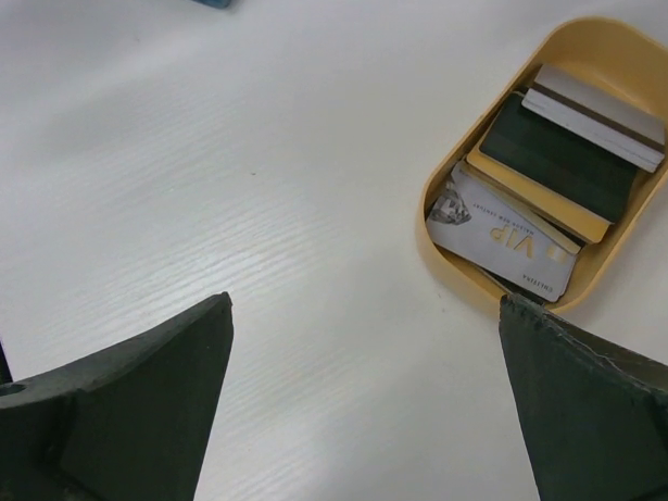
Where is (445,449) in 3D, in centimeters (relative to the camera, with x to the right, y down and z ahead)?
(6.1, 10.8, 24.9)

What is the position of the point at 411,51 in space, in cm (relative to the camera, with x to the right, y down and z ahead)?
(5.4, -13.7, 32.0)

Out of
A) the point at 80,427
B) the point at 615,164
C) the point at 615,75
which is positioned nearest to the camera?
the point at 80,427

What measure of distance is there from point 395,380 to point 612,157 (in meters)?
0.18

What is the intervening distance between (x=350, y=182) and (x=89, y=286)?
0.17 m

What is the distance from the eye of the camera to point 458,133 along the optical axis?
0.30 m

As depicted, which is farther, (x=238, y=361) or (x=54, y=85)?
(x=54, y=85)

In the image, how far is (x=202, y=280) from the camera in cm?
28.4

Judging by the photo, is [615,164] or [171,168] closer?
[615,164]

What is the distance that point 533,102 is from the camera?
0.27m

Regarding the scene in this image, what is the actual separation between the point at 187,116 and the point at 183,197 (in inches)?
2.25

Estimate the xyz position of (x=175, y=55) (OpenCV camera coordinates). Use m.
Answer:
(-0.108, -0.134, 0.330)

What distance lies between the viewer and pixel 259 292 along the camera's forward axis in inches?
11.02

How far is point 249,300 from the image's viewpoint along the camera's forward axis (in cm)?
27.9

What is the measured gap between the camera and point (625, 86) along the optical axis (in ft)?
0.96

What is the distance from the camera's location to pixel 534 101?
267 mm

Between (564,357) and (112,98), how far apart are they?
0.32 metres

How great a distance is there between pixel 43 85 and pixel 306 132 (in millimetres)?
182

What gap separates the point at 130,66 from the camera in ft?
1.08

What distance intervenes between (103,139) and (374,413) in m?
0.24

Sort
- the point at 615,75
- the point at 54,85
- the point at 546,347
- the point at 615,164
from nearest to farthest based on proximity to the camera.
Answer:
the point at 546,347, the point at 615,164, the point at 615,75, the point at 54,85

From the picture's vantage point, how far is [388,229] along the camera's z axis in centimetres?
28.6

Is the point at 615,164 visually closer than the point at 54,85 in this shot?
Yes
